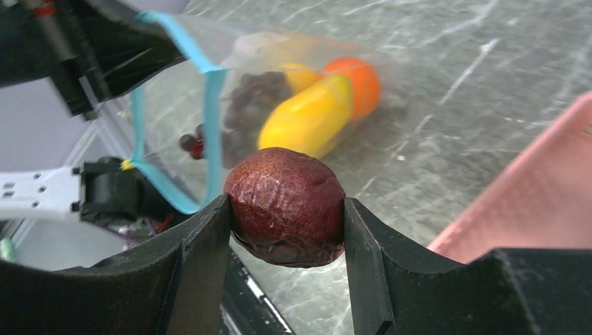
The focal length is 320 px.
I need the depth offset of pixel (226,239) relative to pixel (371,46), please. Around -30.2 centimeters.
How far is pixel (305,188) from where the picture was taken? Around 13.5 centimeters.
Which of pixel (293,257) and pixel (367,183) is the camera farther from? Pixel (367,183).
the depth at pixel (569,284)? Around 3.1 centimeters.
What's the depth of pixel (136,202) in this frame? Around 44.9 centimeters.
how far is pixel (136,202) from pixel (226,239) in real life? Around 37.3 centimeters.
